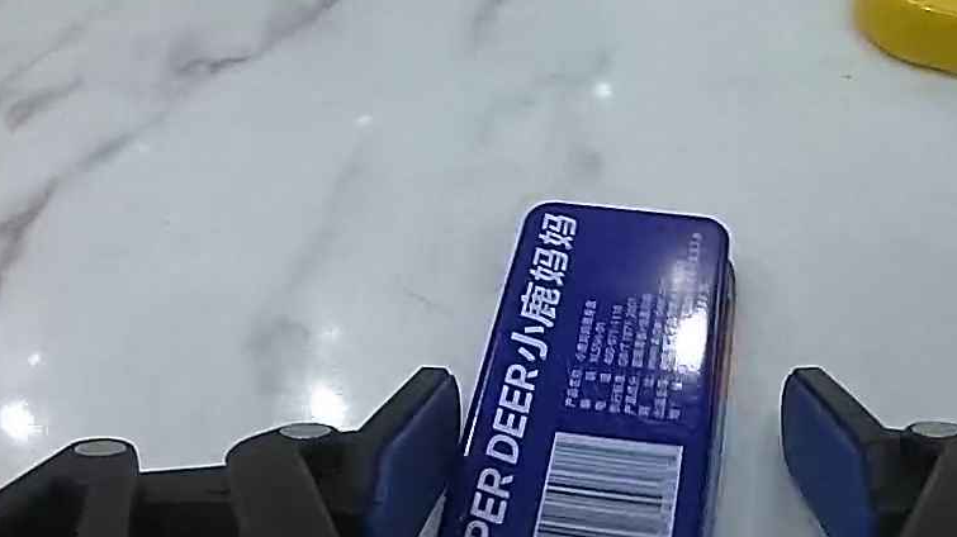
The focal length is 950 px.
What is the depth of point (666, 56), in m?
0.241
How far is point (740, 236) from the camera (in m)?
0.195
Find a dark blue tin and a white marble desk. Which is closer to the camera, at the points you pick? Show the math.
Dark blue tin: at (598, 424), depth ≈ 13.9 cm
White marble desk: at (174, 108), depth ≈ 22.7 cm
Depths: 13.9 < 22.7
Closer: dark blue tin
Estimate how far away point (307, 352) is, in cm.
17.3
